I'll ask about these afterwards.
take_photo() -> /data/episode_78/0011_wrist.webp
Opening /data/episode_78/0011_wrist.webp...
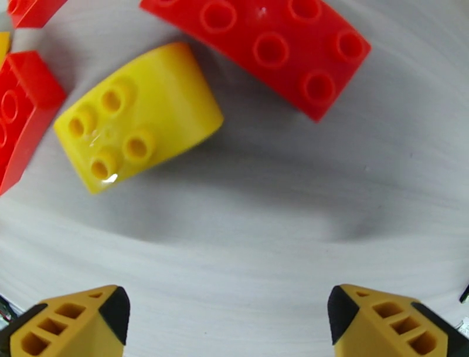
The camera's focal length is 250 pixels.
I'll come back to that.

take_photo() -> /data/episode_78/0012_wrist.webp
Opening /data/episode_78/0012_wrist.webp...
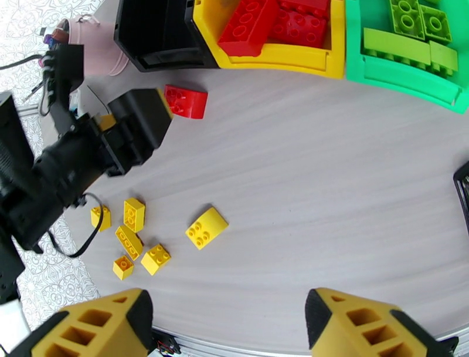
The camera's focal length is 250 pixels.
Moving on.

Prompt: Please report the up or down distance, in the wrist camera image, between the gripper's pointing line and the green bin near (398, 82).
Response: Up by 3.4 in

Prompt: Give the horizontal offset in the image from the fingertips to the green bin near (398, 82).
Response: Right by 5.0 in

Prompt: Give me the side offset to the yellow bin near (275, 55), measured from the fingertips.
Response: Right by 1.3 in

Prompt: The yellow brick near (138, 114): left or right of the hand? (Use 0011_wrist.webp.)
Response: Left

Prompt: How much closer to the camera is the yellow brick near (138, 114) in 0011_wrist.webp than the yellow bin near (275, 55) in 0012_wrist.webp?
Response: 4.7 in

